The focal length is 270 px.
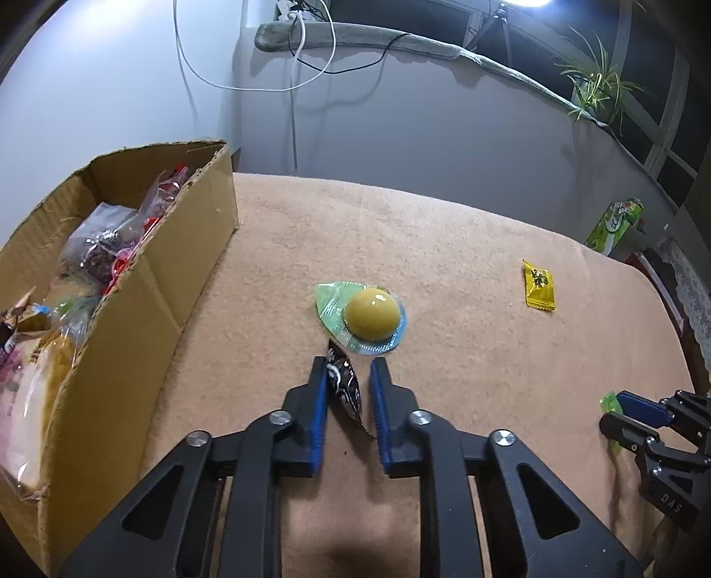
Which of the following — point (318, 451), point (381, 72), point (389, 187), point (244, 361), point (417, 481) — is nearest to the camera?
point (318, 451)

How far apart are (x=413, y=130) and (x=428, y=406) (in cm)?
58.7

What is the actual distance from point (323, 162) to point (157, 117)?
1.350ft

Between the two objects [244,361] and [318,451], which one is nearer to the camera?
[318,451]

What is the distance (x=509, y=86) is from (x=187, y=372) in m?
0.711

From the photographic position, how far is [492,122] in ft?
1.526

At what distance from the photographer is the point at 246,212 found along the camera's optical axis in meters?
0.190

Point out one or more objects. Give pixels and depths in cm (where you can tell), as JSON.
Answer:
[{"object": "potted plant", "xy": [593, 87]}, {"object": "yellow jelly cup", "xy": [371, 318], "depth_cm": 12.9}, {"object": "green carton", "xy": [613, 225]}, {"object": "black snack packet", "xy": [345, 389], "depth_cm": 10.8}, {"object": "cardboard box", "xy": [147, 285], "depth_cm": 8.1}]

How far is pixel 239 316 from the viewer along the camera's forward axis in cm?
13.5

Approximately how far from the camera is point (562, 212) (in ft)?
1.979

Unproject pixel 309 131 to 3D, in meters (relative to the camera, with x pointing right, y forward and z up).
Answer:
(-0.093, 0.538, 0.375)

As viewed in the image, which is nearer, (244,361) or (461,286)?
(244,361)

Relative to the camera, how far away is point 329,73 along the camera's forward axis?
1.392 ft

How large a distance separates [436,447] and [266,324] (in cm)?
10.0

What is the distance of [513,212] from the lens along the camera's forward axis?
63.3cm

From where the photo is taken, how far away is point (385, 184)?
2.060 feet

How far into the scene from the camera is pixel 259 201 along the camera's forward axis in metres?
0.201

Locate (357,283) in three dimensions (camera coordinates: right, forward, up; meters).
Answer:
(0.004, 0.159, 0.007)
